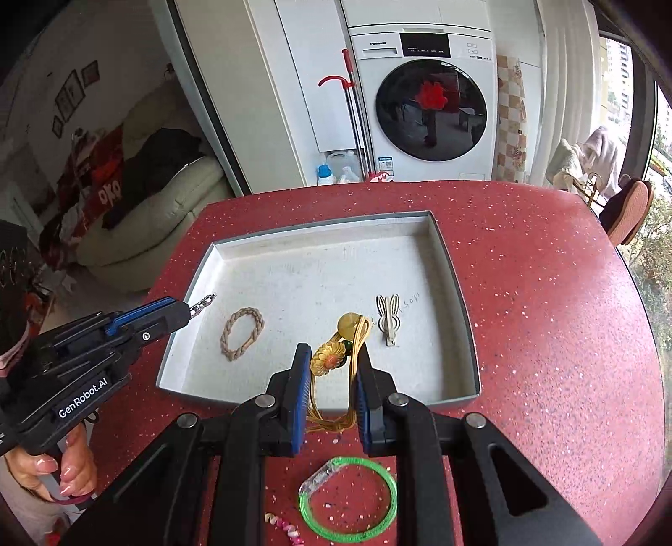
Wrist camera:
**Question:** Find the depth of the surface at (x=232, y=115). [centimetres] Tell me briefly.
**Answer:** From where the picture was taken, the surface at (x=232, y=115) is about 77.3 centimetres away.

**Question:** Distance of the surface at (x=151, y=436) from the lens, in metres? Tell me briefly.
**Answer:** Along the camera's viewing axis, the surface at (x=151, y=436) is 0.208 metres out.

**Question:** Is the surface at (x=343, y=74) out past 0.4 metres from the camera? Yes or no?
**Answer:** yes

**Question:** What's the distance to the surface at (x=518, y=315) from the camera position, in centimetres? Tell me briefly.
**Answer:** Looking through the camera, the surface at (x=518, y=315) is about 20.9 centimetres away.

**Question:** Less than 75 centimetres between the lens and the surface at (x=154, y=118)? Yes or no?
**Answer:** no

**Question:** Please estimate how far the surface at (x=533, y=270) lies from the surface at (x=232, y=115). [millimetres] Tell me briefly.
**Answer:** The surface at (x=533, y=270) and the surface at (x=232, y=115) are 1029 millimetres apart.

